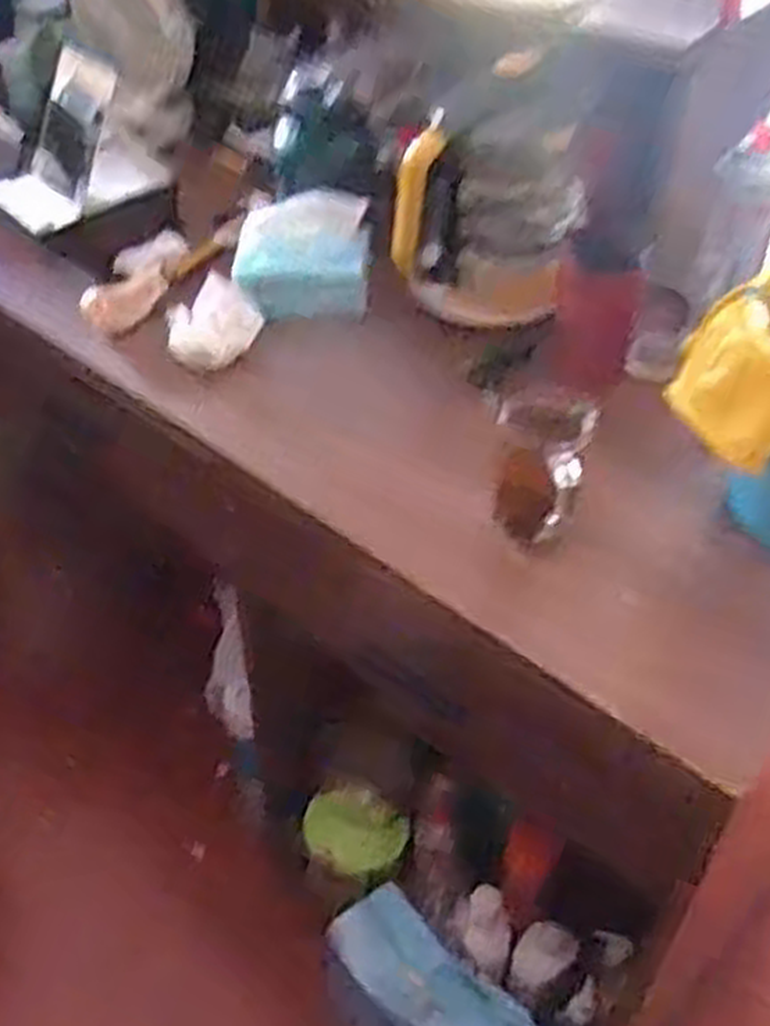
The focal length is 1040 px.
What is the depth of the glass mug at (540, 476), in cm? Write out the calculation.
Edges: (557, 389), (518, 542)
Real size ≈ 12.9 cm
Size in the image = √((557 − 518)² + (542 − 389)²) = 158 px
Distance = focal length × real size / size in the image = 1040 × 12.9 / 158 = 84.9 cm
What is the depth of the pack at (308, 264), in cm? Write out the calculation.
Edges: (233, 255), (369, 255)
Real size ≈ 14.9 cm
Size in the image = 369 − 233 = 136 px
Distance = focal length × real size / size in the image = 1040 × 14.9 / 136 = 113.9 cm
